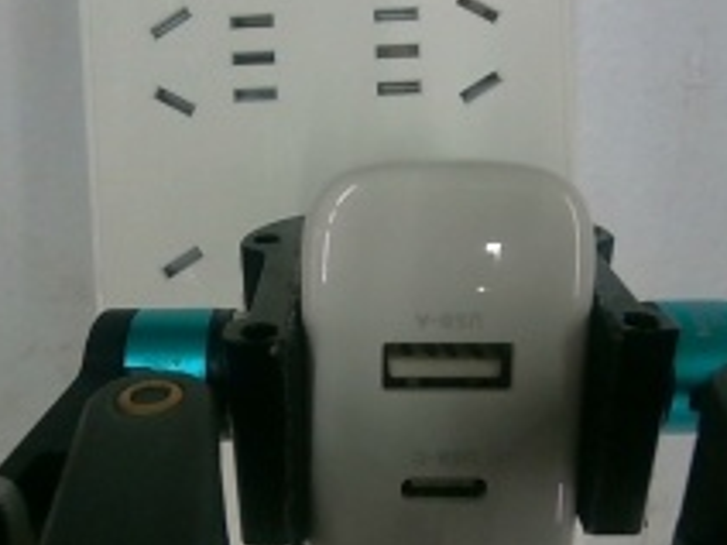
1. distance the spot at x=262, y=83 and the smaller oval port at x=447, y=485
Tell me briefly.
Best guess: 7.8 cm.
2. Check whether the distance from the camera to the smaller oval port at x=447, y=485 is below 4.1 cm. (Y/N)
N.
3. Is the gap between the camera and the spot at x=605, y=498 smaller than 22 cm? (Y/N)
Y.
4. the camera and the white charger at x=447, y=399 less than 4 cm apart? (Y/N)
N.
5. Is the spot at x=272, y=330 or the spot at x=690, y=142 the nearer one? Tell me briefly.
The spot at x=272, y=330 is nearer.
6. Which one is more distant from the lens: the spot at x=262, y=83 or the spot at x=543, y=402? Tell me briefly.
The spot at x=262, y=83 is the more distant one.
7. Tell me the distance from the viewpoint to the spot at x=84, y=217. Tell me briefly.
The camera is 16.2 cm from the spot at x=84, y=217.
